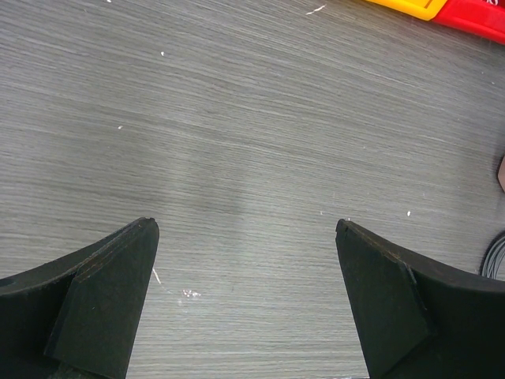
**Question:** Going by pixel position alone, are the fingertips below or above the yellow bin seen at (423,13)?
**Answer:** Below.

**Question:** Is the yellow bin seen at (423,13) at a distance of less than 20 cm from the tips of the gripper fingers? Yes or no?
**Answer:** No.

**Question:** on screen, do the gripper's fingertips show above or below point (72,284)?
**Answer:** Above.

